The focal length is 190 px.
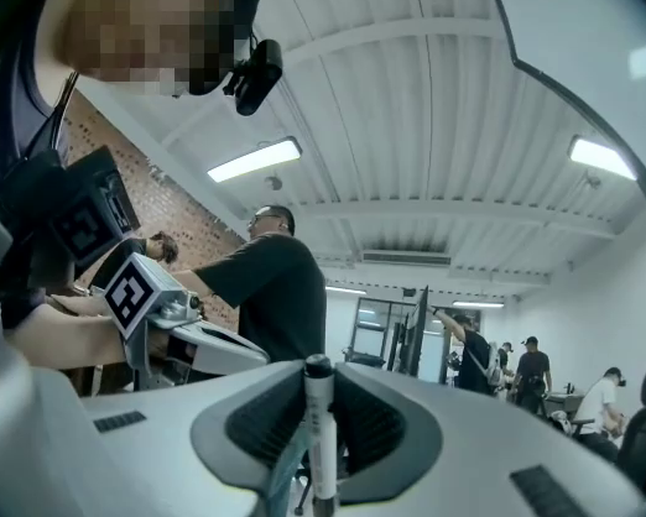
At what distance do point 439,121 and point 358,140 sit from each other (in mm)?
756

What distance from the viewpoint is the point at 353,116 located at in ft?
4.705

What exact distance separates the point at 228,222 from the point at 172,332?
3.143 m

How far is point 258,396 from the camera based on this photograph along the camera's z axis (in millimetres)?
61

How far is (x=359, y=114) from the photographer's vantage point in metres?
1.400

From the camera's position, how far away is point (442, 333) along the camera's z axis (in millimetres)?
3898

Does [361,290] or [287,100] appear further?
[361,290]

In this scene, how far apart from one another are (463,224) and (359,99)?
2.037 metres

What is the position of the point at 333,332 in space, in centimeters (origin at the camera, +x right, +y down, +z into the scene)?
(26.2, 180.9, 438.4)

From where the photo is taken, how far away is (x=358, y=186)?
214.7 cm

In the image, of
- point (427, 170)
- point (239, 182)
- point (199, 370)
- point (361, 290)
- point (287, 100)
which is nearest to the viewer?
point (199, 370)

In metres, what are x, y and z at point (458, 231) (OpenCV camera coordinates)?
(1.951, -0.398, 2.358)

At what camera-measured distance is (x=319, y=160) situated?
1.938 meters

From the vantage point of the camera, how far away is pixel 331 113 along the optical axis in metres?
1.442

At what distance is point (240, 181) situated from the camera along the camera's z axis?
2.508 metres

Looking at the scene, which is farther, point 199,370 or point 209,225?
point 209,225

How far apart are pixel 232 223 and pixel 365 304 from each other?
11.317 ft
